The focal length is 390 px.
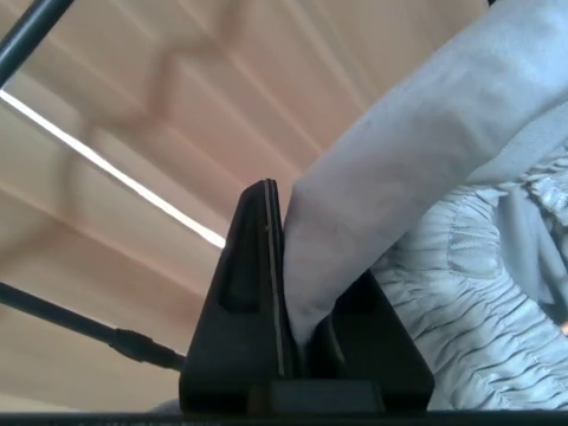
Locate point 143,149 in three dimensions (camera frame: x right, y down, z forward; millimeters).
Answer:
(-207, -93, 547)

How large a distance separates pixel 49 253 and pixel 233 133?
344mm

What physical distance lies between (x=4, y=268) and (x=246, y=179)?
1.347 ft

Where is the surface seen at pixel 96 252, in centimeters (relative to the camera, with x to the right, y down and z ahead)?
(-31.2, 6.5, 61.0)

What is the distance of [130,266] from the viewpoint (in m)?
0.66

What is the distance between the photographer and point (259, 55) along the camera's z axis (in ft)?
2.10

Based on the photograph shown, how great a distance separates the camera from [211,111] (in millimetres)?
600

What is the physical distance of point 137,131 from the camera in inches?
22.01

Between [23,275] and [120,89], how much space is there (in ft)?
0.99

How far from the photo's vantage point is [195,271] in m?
0.71

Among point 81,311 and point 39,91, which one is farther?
point 81,311

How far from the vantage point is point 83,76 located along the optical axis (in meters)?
0.50

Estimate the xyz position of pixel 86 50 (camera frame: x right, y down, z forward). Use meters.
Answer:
(-0.266, -0.219, 0.493)

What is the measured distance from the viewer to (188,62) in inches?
21.31

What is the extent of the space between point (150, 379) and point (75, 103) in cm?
54.1

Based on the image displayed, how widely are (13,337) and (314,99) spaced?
25.36 inches

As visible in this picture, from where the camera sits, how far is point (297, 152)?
73.8 centimetres

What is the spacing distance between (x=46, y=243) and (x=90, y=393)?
0.31m

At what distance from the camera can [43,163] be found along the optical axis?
493 mm

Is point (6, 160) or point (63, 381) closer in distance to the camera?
point (6, 160)
